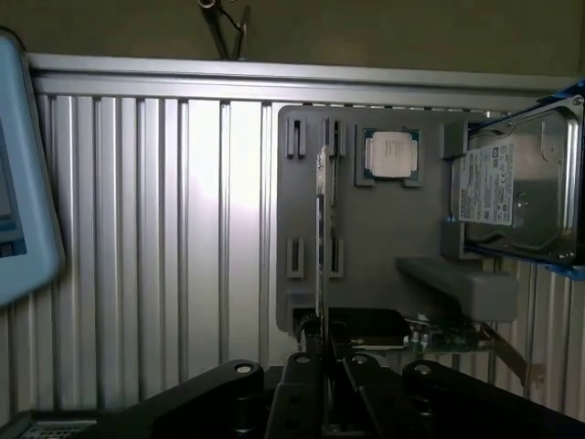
In this image, the depth of the spot at pixel <444, 143> is roughly 13.6in.
The camera is separated from the spot at pixel <112, 350> by 13.5in.
Measured from the camera, the spot at pixel <270, 117> is 13.6in away.
The spot at pixel <502, 36> sits deeper in the scene than the spot at pixel <99, 291>, by 34.9in.
A straight line from the spot at pixel <270, 117> to the spot at pixel <407, 109> would be 5.2in long.
The straight-line distance between the spot at pixel <502, 36> and the spot at pixel <452, 317> is 51.3in.
